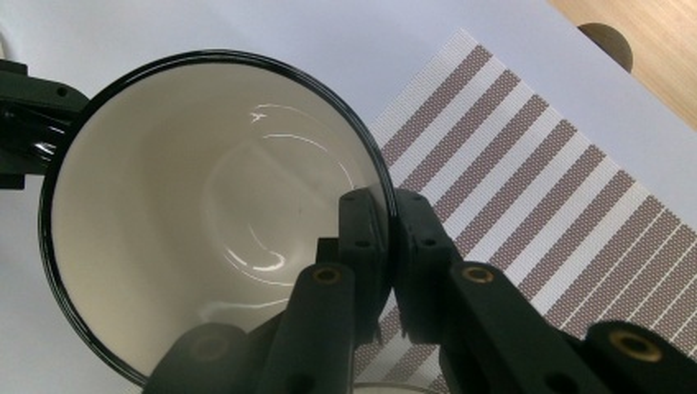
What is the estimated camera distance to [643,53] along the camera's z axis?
0.788 ft

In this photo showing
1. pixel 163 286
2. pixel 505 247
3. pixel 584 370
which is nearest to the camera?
pixel 584 370

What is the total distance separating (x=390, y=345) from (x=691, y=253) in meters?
0.187

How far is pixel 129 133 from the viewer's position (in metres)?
0.085

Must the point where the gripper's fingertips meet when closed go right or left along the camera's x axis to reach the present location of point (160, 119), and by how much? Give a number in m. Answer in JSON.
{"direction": "left", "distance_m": 0.056}

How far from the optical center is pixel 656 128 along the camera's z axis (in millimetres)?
216

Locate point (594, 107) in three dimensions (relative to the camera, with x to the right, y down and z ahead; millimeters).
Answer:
(151, -55, 217)

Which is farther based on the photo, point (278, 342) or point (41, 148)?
point (41, 148)

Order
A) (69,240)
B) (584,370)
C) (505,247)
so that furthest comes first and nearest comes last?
(505,247) > (69,240) > (584,370)

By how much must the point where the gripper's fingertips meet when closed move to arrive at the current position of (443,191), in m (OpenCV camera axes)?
(0.048, -0.010, 0.101)

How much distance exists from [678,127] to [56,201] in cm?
30.1

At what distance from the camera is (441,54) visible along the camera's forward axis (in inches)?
8.60

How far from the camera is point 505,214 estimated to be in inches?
8.36

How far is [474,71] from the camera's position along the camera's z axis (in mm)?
218

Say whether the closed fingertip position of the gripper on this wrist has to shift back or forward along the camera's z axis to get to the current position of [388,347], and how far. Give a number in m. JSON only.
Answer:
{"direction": "forward", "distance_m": 0.095}

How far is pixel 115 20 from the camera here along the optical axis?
0.720 ft

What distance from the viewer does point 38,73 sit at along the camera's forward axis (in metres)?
0.218

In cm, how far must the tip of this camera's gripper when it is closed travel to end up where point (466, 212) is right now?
11.7

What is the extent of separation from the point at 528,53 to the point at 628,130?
77 mm

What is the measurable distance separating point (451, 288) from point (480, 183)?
158mm

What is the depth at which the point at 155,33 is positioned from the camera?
219mm

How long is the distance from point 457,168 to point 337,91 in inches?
3.40

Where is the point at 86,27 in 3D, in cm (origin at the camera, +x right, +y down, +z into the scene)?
(-16.2, -10.5, 21.9)

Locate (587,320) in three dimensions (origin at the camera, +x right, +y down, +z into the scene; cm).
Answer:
(14.1, 7.3, 20.8)

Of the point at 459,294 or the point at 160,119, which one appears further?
the point at 160,119

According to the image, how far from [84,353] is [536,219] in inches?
10.97

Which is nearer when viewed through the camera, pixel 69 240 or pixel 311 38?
pixel 69 240
